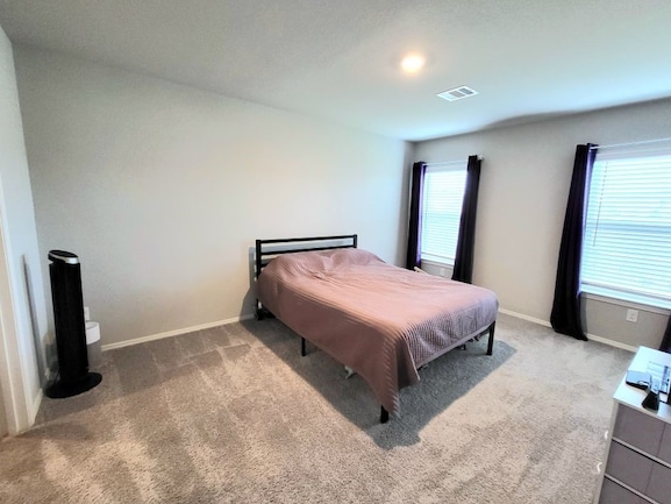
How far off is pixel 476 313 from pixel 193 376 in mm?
2325

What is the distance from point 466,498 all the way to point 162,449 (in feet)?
5.26

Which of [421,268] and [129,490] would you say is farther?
[421,268]

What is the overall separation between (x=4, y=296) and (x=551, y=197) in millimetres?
4666

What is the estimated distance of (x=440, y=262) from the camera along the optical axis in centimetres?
464

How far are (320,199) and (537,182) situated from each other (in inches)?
104

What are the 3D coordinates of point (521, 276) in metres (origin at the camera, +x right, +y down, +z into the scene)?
(2.35, 0.31, 3.66)

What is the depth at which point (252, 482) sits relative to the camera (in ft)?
4.85

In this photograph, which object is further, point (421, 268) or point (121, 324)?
point (421, 268)

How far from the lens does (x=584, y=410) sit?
200cm

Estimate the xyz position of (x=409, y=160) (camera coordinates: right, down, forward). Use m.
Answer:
(1.24, -1.51, 4.87)

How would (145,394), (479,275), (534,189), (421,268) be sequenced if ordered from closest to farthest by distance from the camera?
1. (145,394)
2. (534,189)
3. (479,275)
4. (421,268)

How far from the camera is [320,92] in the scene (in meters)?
2.82

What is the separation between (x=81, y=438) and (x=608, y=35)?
3.80 m

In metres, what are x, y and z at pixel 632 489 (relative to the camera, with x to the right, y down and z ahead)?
(1.26, 1.00, 1.20)

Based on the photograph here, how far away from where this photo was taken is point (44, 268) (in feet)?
7.98

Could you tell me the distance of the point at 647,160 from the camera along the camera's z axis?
2.69m

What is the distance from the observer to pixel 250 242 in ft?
11.1

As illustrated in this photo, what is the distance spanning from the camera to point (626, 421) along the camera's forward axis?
1.22 m

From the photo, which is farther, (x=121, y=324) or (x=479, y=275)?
(x=479, y=275)

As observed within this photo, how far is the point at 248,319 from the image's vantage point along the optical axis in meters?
3.47

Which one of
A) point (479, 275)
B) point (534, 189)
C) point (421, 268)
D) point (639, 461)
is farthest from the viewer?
point (421, 268)

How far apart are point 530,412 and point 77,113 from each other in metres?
4.02
